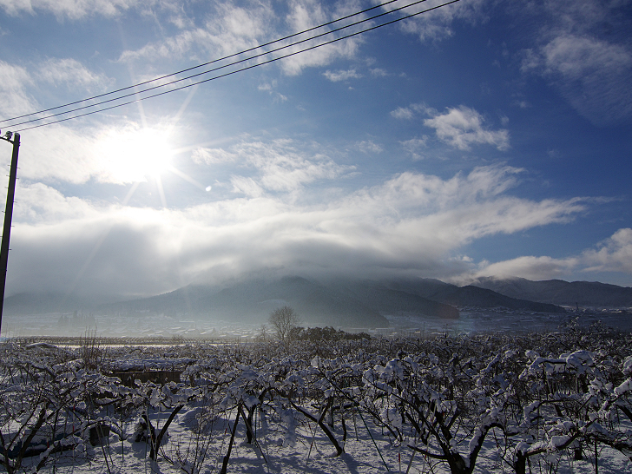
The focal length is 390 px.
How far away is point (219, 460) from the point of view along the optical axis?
9.79 metres

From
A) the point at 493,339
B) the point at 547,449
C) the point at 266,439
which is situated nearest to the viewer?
the point at 547,449

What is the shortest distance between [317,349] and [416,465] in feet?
93.5

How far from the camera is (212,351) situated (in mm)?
35785

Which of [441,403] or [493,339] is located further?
[493,339]

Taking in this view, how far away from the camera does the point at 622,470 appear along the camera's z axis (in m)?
9.26

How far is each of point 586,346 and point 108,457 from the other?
2754cm

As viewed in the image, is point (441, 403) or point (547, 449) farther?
point (441, 403)

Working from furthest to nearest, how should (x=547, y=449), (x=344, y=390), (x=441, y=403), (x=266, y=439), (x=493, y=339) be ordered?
(x=493, y=339) > (x=266, y=439) > (x=344, y=390) > (x=441, y=403) > (x=547, y=449)

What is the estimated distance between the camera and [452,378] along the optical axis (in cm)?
958

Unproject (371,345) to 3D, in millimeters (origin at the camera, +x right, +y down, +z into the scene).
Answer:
(5966, 12007, 43187)

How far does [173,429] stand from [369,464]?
695 centimetres

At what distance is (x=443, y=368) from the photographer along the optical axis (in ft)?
32.5

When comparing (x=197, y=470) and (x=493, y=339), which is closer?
(x=197, y=470)

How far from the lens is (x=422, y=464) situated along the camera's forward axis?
9.79 metres

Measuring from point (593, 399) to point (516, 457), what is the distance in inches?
51.8

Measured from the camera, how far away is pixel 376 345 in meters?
41.0

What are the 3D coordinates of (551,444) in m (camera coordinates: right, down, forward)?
(2.91, 2.61, 5.03)

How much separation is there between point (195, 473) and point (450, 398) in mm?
5526

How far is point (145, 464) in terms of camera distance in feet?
29.8

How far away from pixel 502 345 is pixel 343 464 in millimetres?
26170

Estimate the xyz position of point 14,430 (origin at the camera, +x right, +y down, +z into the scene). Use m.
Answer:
(-8.90, 5.74, 11.13)

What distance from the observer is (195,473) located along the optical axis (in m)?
7.91
